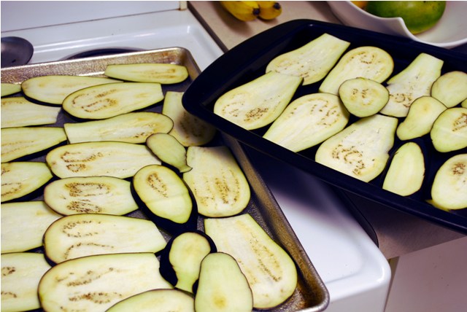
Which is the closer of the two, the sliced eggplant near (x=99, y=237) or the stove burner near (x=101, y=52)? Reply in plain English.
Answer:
Comparing how far the sliced eggplant near (x=99, y=237) and the stove burner near (x=101, y=52) are from the camera, the nearer is the sliced eggplant.
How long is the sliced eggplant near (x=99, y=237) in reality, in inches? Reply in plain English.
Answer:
In the real world, the longest dimension of the sliced eggplant near (x=99, y=237) is about 6 in.
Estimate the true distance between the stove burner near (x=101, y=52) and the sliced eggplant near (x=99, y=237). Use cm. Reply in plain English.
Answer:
In the real scene, the stove burner near (x=101, y=52) and the sliced eggplant near (x=99, y=237) are separated by 50 cm, point to point.
